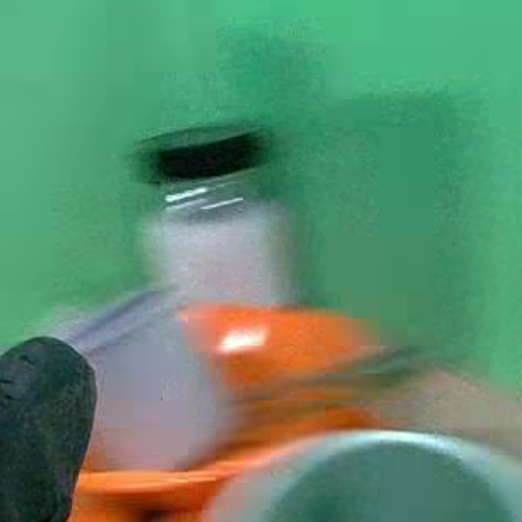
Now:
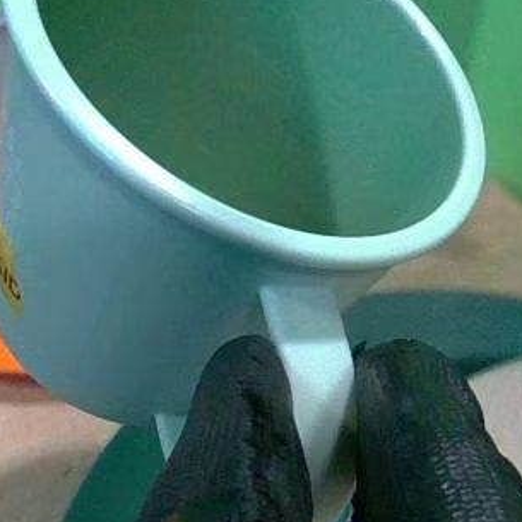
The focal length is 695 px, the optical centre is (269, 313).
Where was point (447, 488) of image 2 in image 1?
on the gripper
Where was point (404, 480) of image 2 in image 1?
on the gripper
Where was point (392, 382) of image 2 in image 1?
on the gripper
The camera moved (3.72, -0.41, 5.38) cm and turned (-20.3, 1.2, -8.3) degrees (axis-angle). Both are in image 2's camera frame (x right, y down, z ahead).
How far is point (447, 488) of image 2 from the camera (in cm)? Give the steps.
Match in image 1: it moves with the camera, so can't triangulate
Depth by eye ≈ 6.4 cm
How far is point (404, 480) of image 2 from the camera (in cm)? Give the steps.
Match in image 1: it moves with the camera, so can't triangulate
Depth by eye ≈ 6.8 cm
